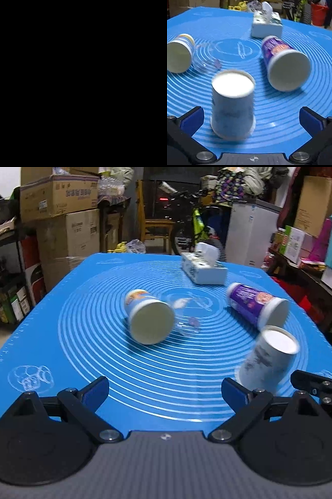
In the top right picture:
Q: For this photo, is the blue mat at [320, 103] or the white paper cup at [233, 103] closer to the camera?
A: The white paper cup.
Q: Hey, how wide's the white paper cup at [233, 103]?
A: 2.0 in.
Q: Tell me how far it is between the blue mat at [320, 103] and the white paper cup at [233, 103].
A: 7.1 in.
